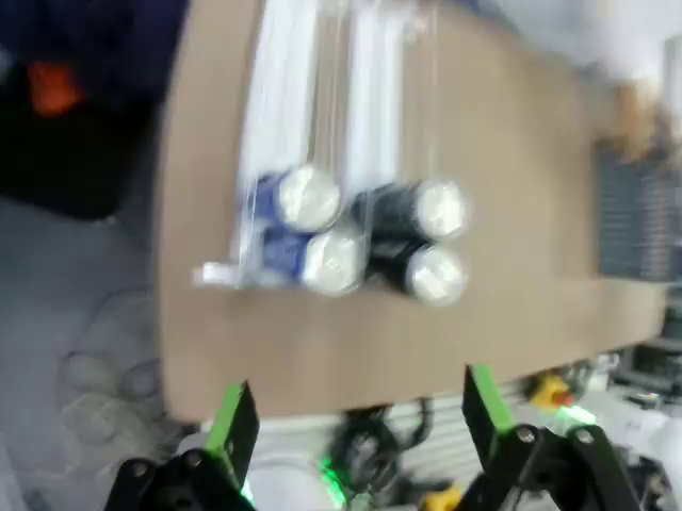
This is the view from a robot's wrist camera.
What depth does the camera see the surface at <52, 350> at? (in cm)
104.1 cm
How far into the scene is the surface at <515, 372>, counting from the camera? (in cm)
58.9 cm
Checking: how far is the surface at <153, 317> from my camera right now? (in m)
1.196 m
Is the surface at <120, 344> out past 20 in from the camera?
yep
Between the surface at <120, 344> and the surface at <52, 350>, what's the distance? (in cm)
26.8 cm
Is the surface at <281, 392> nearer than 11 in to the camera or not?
nope
